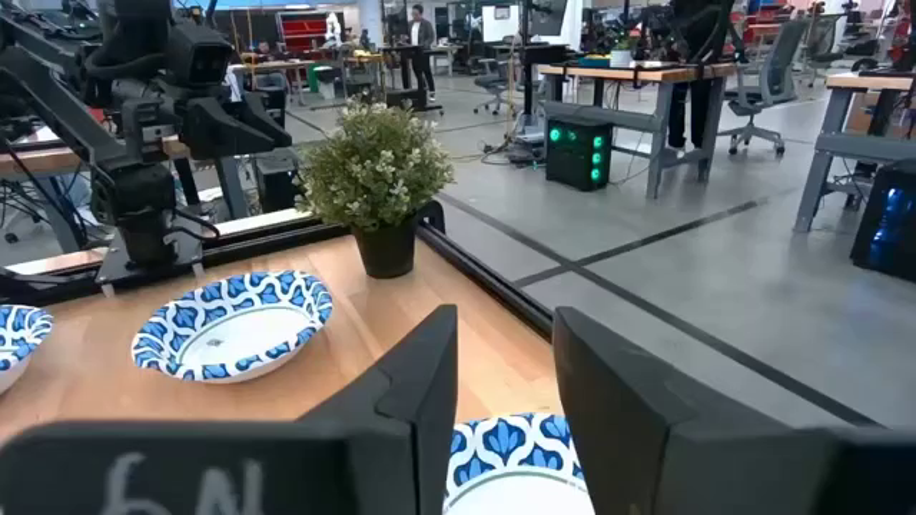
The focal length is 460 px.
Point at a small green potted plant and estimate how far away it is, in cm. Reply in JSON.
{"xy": [374, 173], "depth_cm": 50.9}
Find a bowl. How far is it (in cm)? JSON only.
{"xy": [226, 331], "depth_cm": 51.1}
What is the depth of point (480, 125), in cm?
542.8
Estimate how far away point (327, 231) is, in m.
0.75
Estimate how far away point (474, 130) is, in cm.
527.2
